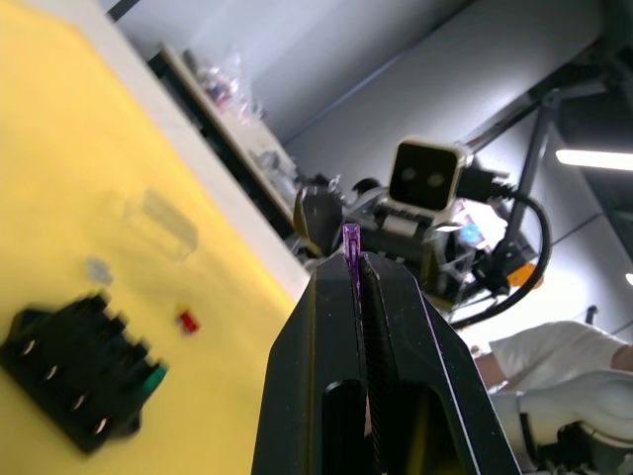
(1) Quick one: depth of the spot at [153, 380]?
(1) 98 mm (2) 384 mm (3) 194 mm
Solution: 3
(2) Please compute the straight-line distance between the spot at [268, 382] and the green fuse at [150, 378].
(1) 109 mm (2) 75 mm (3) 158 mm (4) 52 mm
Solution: 3
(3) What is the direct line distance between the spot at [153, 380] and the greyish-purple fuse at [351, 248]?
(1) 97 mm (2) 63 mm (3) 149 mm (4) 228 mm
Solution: 3
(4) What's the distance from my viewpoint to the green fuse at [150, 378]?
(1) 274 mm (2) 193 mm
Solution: 2
